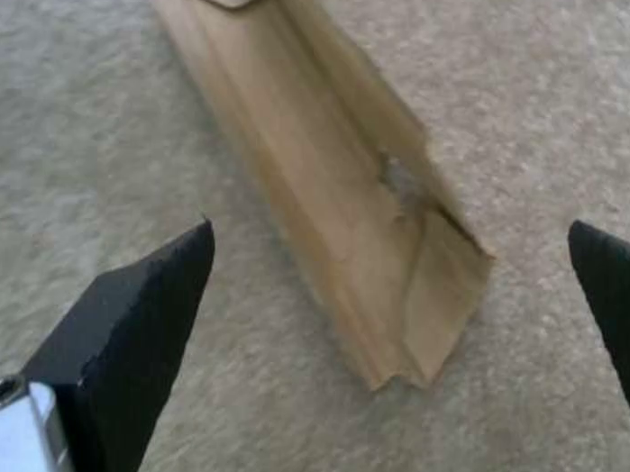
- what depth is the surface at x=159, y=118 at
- 213 mm
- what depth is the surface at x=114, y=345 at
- 82 mm
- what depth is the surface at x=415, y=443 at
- 157 mm
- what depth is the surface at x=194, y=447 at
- 167 mm
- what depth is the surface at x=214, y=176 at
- 200 mm
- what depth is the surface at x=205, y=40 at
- 208 mm
